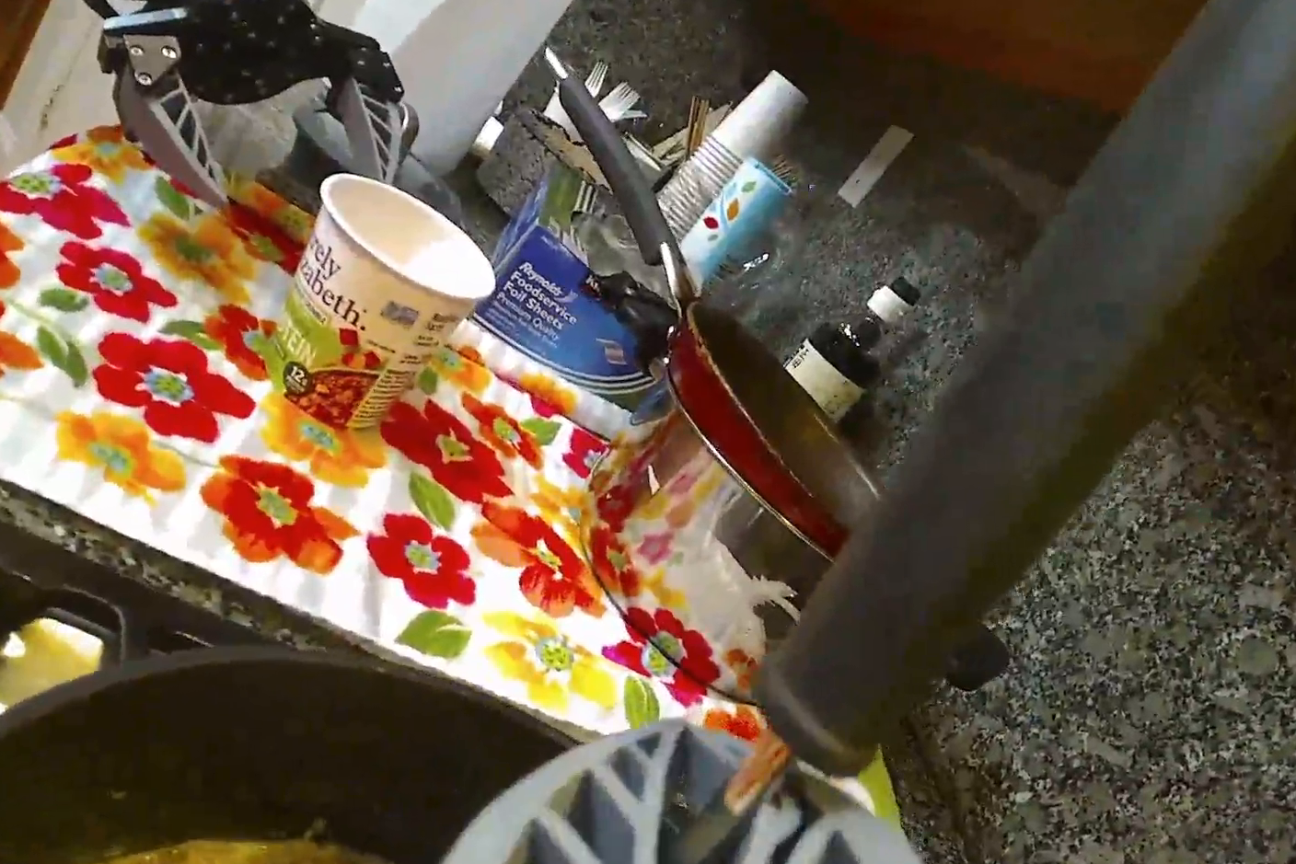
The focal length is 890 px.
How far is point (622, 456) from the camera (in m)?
0.49
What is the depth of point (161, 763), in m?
0.15
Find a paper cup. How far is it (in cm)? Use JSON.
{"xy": [390, 276], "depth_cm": 37.9}
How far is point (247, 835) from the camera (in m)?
0.17
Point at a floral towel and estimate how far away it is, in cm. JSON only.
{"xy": [72, 333], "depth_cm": 34.2}
